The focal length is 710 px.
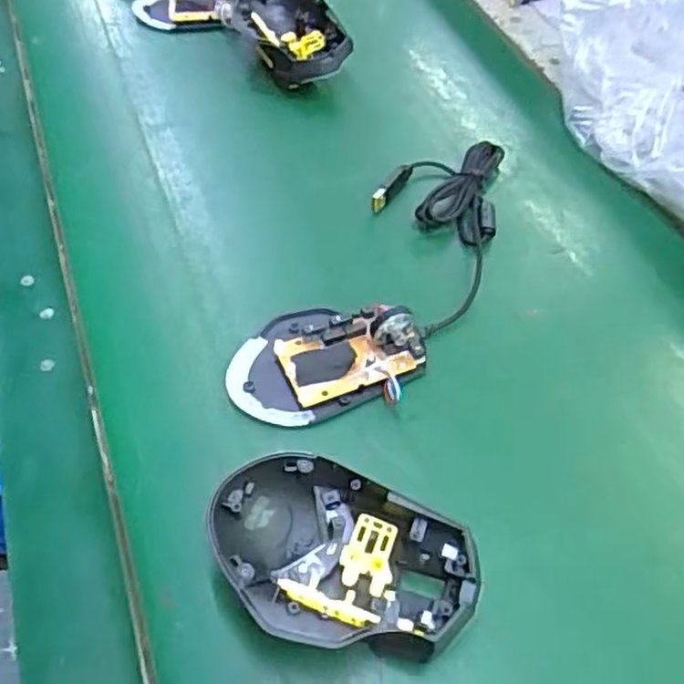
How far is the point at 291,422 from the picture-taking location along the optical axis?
1.266 feet

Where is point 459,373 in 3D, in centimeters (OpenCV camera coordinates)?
(6.8, 1.8, 41.4)

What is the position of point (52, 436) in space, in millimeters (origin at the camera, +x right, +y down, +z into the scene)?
(-153, 50, 378)

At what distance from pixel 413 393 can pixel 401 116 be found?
26.4cm

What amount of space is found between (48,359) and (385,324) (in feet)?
0.625

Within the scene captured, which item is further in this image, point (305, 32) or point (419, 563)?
point (305, 32)

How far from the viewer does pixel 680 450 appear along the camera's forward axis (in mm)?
389

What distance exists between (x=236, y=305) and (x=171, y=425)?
88mm

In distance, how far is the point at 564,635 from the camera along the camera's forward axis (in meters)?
0.329

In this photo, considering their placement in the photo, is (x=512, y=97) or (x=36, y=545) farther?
(x=512, y=97)

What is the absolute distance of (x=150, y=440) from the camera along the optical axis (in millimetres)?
385

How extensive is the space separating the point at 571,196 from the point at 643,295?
10.0 centimetres

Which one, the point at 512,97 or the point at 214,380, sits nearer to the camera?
the point at 214,380

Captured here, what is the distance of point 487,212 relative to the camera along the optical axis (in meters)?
0.482

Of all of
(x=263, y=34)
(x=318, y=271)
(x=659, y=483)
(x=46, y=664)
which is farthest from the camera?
(x=263, y=34)

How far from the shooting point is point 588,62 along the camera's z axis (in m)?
0.542

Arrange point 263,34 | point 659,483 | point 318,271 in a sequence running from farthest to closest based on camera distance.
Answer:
point 263,34, point 318,271, point 659,483

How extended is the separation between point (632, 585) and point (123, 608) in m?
0.238

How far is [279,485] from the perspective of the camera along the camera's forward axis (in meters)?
0.339

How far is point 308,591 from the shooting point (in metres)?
0.301

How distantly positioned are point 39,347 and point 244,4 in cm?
34.2

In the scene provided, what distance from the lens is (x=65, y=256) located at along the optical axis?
45.6cm

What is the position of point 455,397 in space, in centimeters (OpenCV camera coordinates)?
(6.4, 3.1, 40.5)
